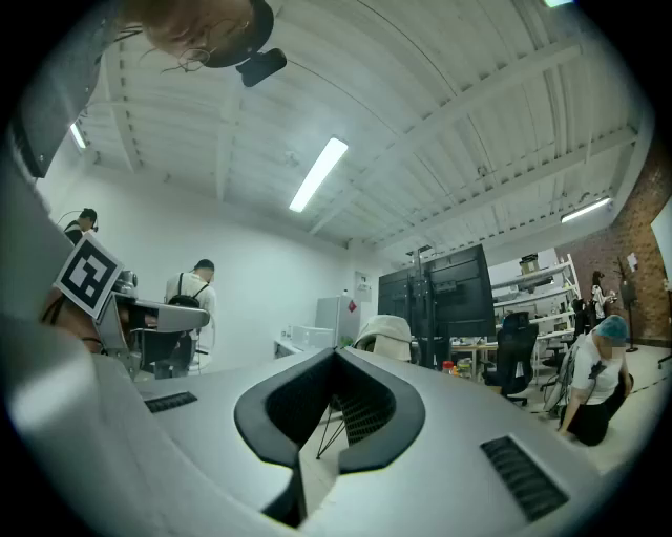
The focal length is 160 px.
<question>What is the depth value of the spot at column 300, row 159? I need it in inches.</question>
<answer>77.7 inches</answer>
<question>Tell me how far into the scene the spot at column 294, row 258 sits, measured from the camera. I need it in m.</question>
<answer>3.009 meters</answer>
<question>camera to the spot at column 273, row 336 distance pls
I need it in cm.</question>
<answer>245.2 centimeters</answer>
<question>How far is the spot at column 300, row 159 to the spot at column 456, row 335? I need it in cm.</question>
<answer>272.6 centimeters</answer>
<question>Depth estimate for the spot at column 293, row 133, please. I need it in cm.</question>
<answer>160.0 centimeters</answer>
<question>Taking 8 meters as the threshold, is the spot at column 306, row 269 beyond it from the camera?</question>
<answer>no</answer>
